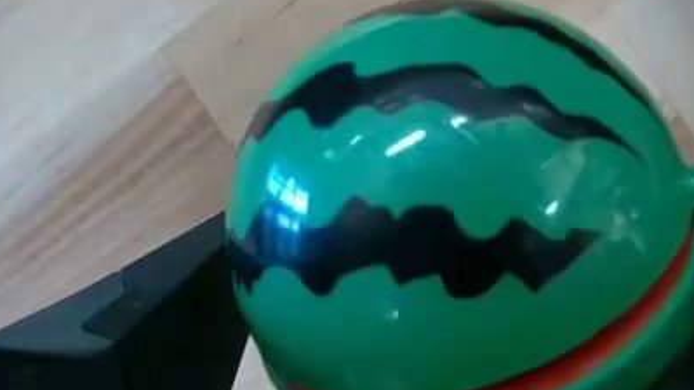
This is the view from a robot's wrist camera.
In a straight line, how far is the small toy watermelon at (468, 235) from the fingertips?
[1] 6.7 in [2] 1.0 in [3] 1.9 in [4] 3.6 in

3

